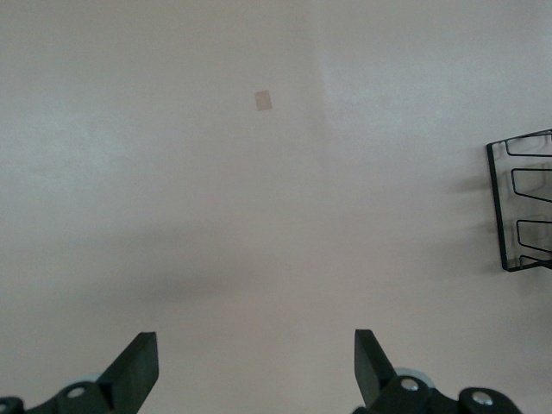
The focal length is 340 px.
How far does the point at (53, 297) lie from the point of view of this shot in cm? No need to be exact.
about 59cm
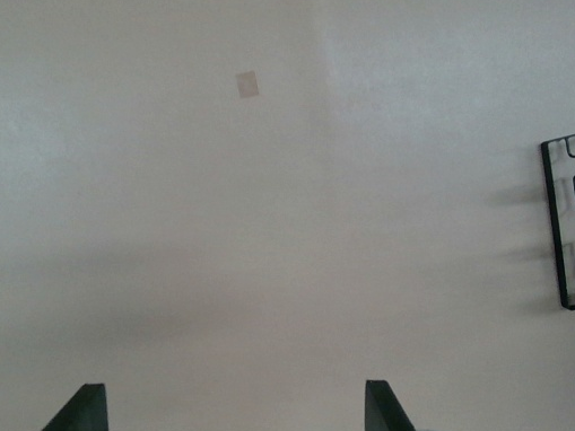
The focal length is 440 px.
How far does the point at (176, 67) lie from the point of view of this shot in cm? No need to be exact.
about 53cm
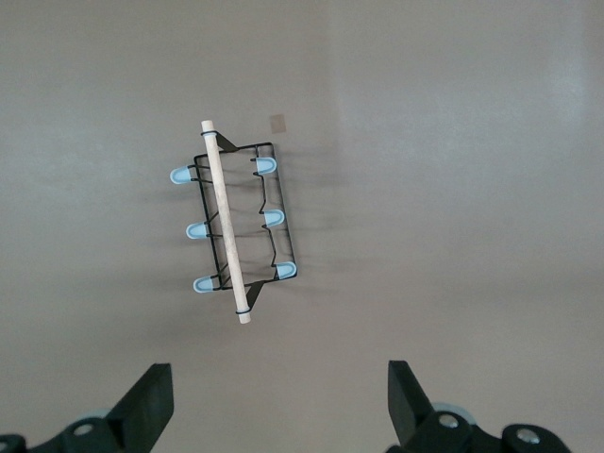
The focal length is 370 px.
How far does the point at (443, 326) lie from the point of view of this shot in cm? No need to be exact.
about 64cm
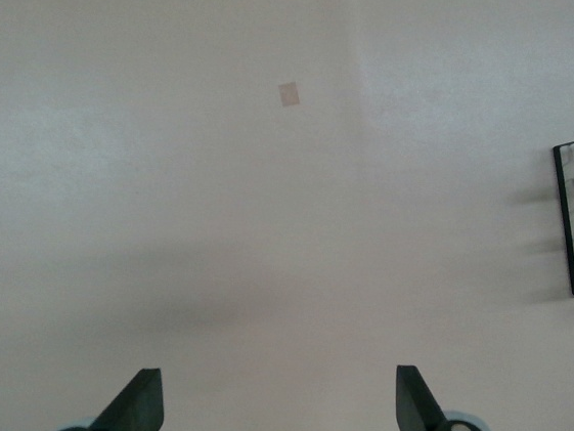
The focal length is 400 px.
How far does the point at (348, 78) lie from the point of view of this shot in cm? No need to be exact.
about 54cm
